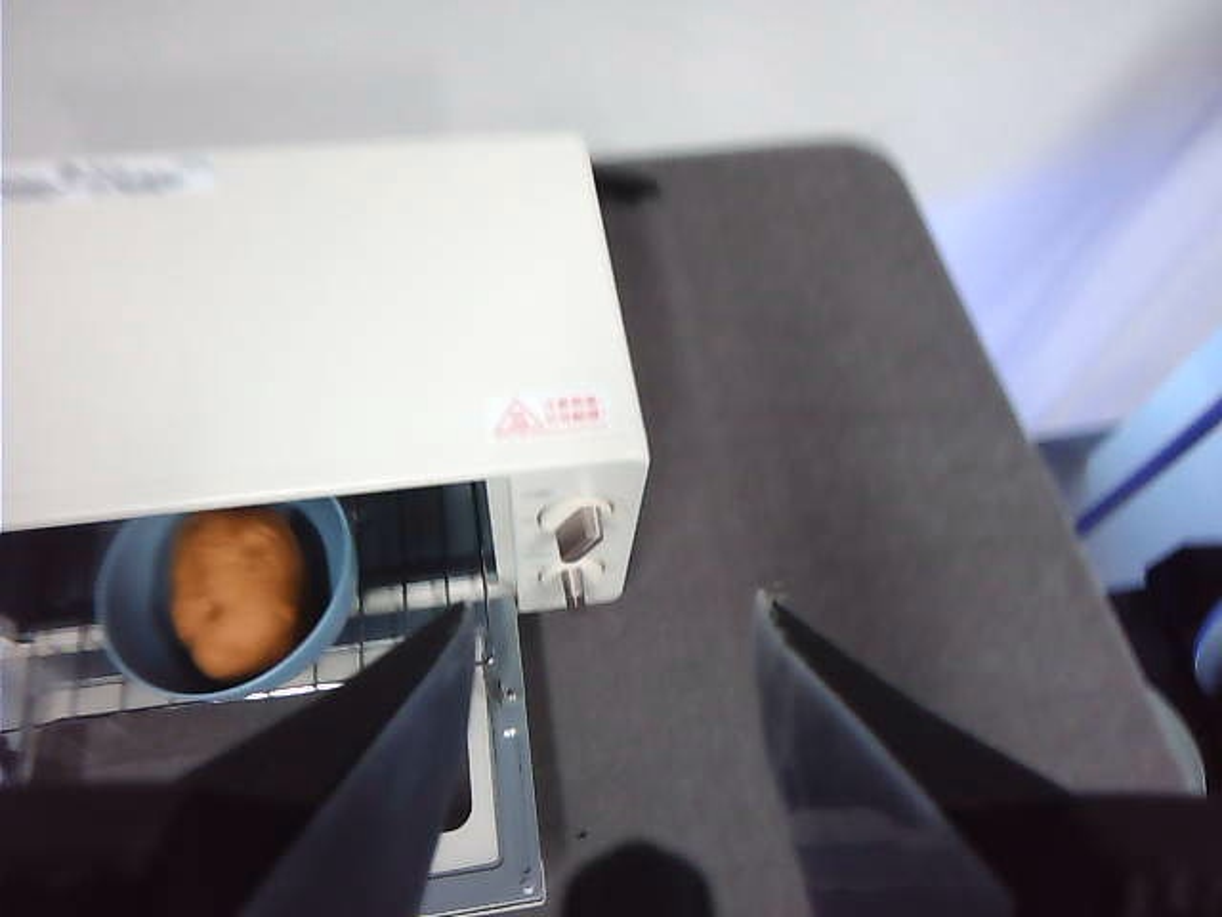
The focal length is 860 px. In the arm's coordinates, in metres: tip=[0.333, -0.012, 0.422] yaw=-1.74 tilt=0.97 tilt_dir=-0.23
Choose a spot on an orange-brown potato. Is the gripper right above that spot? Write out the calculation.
Orange-brown potato: at (239, 572)
Spot straight below the gripper: below the picture
Error right in the picture ~ -0.151 m
Error up in the picture ~ 0.124 m
Picture right, in the arm's axes = (cos(yaw), sin(yaw)) = (cos(-1.74), sin(-1.74)) = (-0.168, -0.986)
Picture up, in the arm's axes = (-sin(yaw), cos(yaw)) = (0.986, -0.168)
Move = error right * picture right + error up * picture up = -0.151 * (-0.168, -0.986) + 0.124 * (0.986, -0.168) = (0.148, 0.128) m
Goal = tip + move = (0.333, -0.012) + (0.148, 0.128) = (0.481, 0.116) m
Distance to move = sqrt(0.148**2 + 0.128**2) = 0.196 m
Lined up (within 0.02 m)? 0.196 >= 0.02, so no
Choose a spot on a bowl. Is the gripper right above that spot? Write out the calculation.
Bowl: at (146, 648)
Spot straight below the gripper: below the picture
Error right in the picture ~ -0.194 m
Error up in the picture ~ 0.097 m
Picture right, in the arm's axes = (cos(yaw), sin(yaw)) = (cos(-1.74), sin(-1.74)) = (-0.168, -0.986)
Picture up, in the arm's axes = (-sin(yaw), cos(yaw)) = (0.986, -0.168)
Move = error right * picture right + error up * picture up = -0.194 * (-0.168, -0.986) + 0.097 * (0.986, -0.168) = (0.128, 0.175) m
Goal = tip + move = (0.333, -0.012) + (0.128, 0.175) = (0.461, 0.163) m
Distance to move = sqrt(0.128**2 + 0.175**2) = 0.217 m
Lined up (within 0.02 m)? 0.217 >= 0.02, so no
